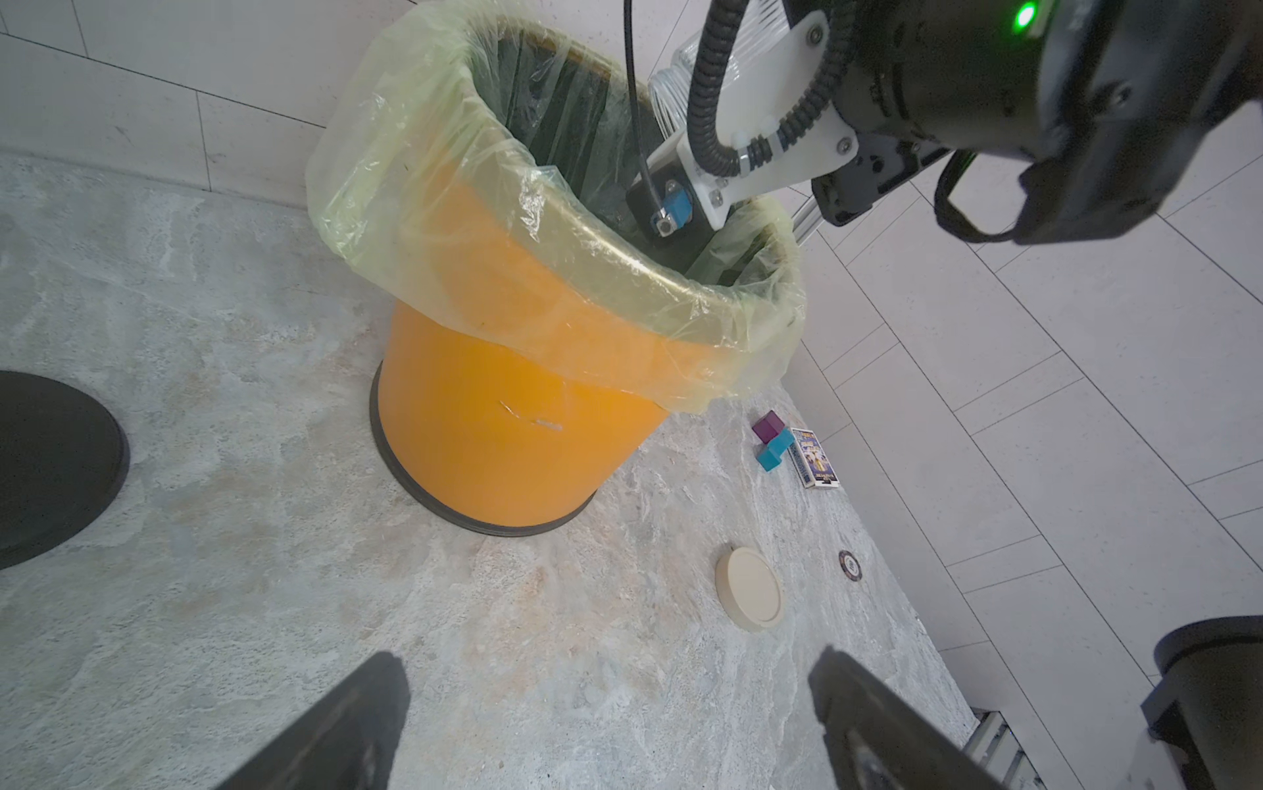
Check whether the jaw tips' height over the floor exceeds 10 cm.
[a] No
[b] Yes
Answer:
[b]
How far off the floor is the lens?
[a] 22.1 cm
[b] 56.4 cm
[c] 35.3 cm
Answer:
[c]
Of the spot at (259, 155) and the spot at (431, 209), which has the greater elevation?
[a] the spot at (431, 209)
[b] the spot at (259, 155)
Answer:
[a]
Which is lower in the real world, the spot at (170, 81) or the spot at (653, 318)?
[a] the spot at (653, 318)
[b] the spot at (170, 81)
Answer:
[b]
